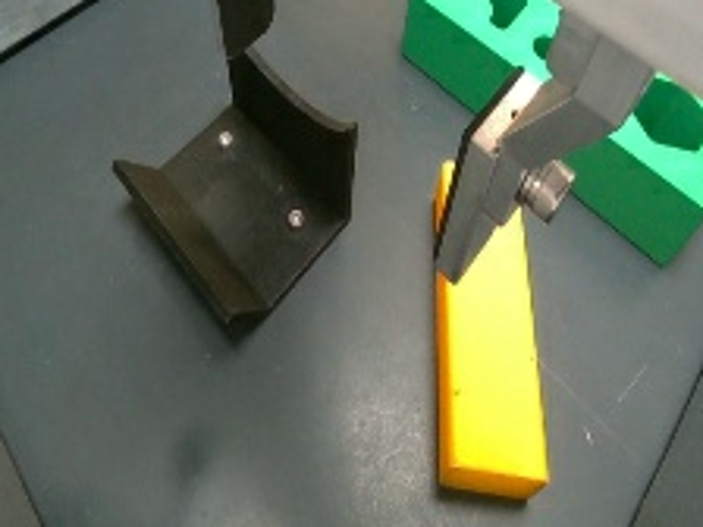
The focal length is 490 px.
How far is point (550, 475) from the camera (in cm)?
27.1
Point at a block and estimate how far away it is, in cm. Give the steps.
Location: (491, 437)
Opposite edges: (437, 356), (534, 354)
Span in pixels = √((534 − 437)² + (356 − 354)²) = 97 px
Physical span ≈ 5.2 cm
Depth = focal length × physical span ÷ span in pixels = 490 × 5.2 ÷ 97 = 26.3 cm
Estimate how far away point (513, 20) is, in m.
0.392
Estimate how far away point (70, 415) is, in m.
0.285
